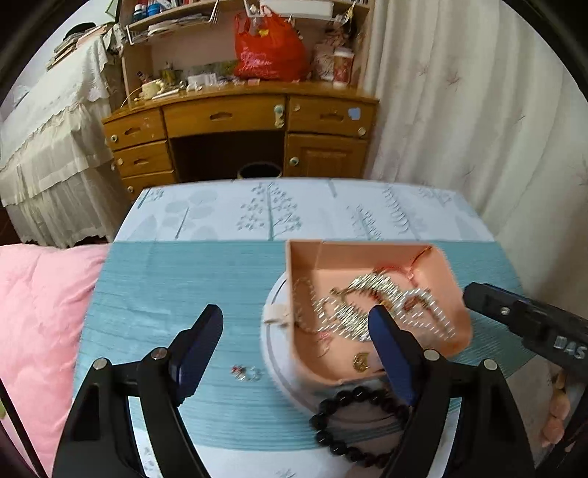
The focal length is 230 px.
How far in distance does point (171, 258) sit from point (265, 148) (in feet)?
3.463

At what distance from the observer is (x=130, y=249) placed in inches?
10.02

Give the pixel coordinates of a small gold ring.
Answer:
[361,361]

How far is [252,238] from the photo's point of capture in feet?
0.912

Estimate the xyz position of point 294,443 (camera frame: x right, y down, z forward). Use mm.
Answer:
(1, 160, 136)

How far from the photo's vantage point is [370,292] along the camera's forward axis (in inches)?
8.98

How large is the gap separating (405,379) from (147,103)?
1078 millimetres

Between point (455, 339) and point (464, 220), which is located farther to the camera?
point (464, 220)

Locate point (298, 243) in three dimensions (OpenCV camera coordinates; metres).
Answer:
(0.006, -0.005, 0.215)

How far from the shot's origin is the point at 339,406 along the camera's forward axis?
156mm

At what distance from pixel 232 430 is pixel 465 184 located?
2.056 ft

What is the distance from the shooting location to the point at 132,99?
74.6 centimetres

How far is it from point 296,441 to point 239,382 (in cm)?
7.3

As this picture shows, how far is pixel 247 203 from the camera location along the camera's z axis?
0.321 metres

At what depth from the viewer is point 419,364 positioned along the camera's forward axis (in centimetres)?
6.4

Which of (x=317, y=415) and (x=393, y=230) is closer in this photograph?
(x=317, y=415)

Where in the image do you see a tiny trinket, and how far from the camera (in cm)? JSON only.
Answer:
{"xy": [246, 373], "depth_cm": 17.6}

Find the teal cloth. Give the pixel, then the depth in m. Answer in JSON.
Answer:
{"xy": [176, 279], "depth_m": 0.233}

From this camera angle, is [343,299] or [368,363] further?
[343,299]

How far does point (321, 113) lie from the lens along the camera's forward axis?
73.2 cm
